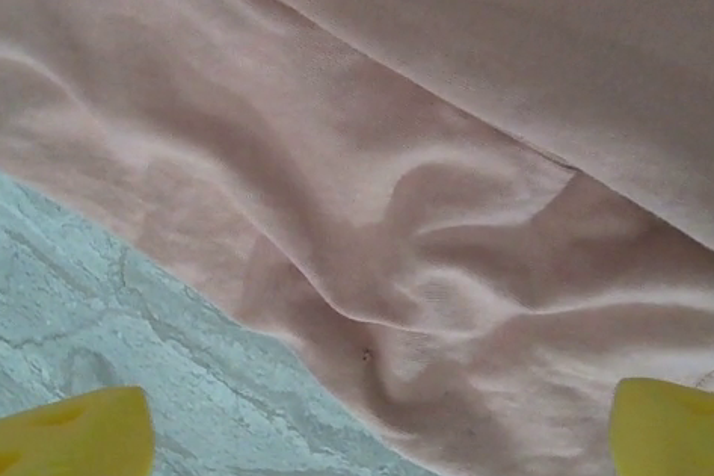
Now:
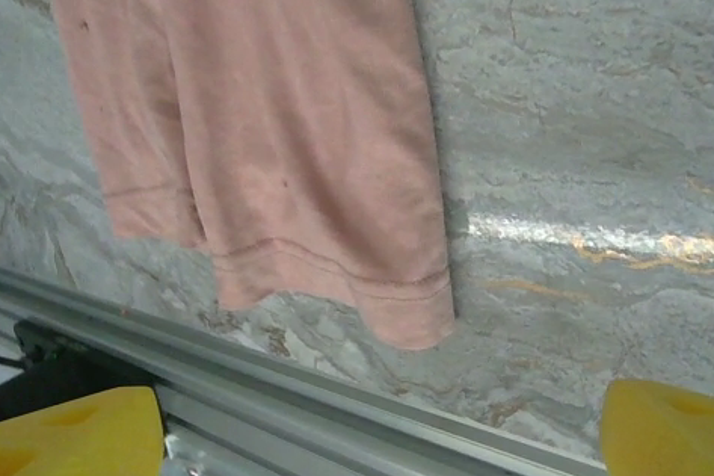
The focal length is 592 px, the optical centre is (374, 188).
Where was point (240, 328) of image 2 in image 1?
hidden
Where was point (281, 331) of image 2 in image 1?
hidden
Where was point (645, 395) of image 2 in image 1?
on the gripper
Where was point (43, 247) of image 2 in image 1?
out of view
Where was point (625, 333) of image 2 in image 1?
out of view
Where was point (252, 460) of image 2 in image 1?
out of view
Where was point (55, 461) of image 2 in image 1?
on the gripper
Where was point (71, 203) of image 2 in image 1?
out of view
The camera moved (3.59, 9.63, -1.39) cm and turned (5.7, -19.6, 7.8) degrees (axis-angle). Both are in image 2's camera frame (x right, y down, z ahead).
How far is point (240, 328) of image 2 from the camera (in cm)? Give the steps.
In image 1: hidden, so can't triangulate
Depth ≈ 31.4 cm
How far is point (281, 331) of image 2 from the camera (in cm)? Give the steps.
In image 1: hidden, so can't triangulate
Depth ≈ 29.4 cm
